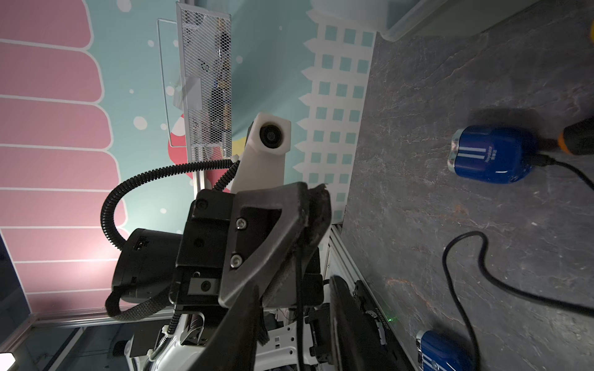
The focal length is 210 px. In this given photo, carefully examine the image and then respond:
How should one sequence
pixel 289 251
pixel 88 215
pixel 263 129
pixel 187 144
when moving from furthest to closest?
pixel 88 215 → pixel 187 144 → pixel 263 129 → pixel 289 251

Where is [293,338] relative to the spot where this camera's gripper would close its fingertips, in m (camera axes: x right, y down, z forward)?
(0.002, 0.223, 0.289)

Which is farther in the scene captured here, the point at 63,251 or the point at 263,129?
the point at 63,251

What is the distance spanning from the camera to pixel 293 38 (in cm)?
51.2

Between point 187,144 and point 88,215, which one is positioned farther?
point 88,215

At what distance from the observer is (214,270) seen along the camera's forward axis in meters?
0.132

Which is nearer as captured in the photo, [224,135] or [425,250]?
[425,250]

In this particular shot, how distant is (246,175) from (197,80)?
292 millimetres

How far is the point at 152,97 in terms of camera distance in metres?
0.508

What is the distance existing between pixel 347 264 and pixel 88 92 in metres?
0.768

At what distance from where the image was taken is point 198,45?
362mm

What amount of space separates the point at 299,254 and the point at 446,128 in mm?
310

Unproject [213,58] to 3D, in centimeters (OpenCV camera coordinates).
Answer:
(-14.2, -20.4, 37.4)

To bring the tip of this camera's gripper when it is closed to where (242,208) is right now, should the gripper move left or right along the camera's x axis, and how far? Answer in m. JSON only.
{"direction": "left", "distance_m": 0.032}

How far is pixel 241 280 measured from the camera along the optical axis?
0.349 feet

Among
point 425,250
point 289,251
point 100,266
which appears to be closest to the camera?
point 289,251

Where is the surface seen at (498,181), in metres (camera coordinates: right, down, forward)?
(0.212, 0.001, 0.213)

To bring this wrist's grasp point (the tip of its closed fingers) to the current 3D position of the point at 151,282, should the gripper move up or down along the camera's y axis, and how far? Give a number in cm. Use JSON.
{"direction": "down", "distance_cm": 3.0}

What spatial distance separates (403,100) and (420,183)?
5.83 inches

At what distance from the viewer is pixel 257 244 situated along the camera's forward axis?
4.87 inches

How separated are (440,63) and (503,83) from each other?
0.325 ft

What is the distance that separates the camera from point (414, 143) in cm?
35.2

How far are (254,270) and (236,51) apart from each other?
0.534 metres

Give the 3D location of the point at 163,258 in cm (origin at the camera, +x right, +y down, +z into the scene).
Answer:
(-11.1, 6.3, 17.9)

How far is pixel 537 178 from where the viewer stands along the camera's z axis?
0.199m

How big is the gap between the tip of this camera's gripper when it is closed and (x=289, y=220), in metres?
0.035

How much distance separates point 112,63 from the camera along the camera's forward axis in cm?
47.5
